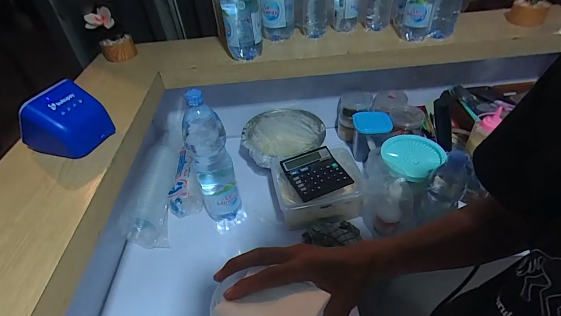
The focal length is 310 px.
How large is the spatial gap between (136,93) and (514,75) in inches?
42.48

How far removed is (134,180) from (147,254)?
19.1 cm

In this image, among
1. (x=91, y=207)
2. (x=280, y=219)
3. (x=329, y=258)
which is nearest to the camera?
(x=329, y=258)

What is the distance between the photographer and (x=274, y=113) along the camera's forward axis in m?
0.94

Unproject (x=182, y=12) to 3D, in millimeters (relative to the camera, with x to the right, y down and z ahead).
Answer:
(-258, -383, 820)

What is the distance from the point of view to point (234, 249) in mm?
723

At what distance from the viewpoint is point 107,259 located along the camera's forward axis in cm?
65.6

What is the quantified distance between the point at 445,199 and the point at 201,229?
0.54 m

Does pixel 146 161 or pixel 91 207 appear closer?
pixel 91 207

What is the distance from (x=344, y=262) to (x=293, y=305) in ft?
0.24

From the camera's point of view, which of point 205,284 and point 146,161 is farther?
point 146,161

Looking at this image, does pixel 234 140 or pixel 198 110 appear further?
pixel 234 140

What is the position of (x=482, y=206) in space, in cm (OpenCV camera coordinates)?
(27.4, 6.6, 42.5)

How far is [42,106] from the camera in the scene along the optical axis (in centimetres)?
47.4

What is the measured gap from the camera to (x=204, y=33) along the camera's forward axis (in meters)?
0.87

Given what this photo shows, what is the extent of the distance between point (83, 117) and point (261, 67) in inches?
15.48

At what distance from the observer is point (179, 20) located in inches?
33.08

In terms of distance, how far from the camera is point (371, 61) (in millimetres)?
743

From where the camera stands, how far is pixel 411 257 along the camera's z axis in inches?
14.67

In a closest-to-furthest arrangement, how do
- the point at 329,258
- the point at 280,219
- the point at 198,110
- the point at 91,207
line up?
1. the point at 329,258
2. the point at 91,207
3. the point at 198,110
4. the point at 280,219

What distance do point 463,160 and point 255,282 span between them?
450 mm

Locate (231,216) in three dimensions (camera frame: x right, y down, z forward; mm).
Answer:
(-121, 146, 771)

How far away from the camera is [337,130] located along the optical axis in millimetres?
1035
